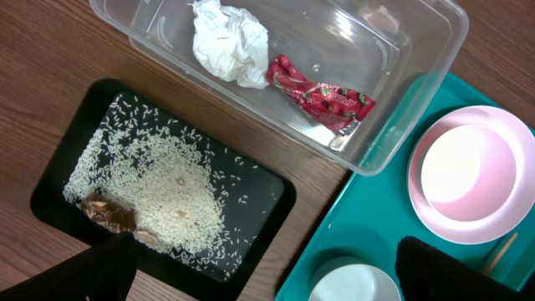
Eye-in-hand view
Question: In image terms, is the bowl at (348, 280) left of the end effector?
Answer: no

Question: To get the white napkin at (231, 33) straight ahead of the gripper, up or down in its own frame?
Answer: up

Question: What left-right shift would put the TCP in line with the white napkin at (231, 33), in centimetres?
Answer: left: 4.2 cm

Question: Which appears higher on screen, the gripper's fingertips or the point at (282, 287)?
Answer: the gripper's fingertips

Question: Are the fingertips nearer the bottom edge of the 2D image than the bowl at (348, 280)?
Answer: no

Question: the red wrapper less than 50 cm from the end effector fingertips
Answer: yes

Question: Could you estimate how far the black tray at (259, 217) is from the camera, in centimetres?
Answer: 36.5 cm

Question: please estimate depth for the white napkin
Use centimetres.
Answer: 30.6 cm

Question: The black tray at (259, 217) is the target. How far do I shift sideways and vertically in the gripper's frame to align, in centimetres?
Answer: left: 1.1 cm; down: 16.9 cm

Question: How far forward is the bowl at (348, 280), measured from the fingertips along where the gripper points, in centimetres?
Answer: 18.7 cm

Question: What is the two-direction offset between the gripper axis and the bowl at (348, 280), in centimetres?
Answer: right: 11.1 cm; down: 25.3 cm

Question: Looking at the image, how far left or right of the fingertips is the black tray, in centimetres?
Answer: left: 1.1 cm

